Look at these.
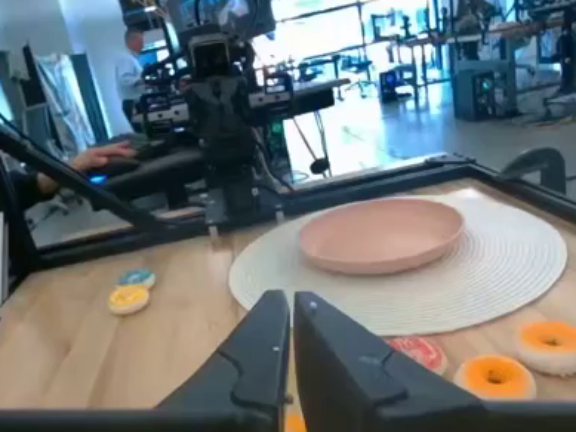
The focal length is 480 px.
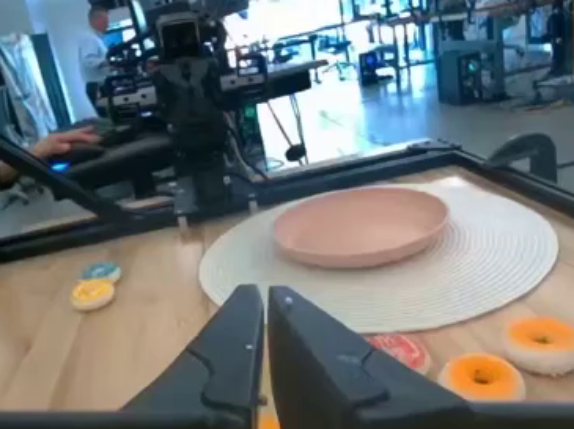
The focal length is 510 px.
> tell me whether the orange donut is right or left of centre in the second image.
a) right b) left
a
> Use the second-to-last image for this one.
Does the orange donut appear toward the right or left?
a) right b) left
a
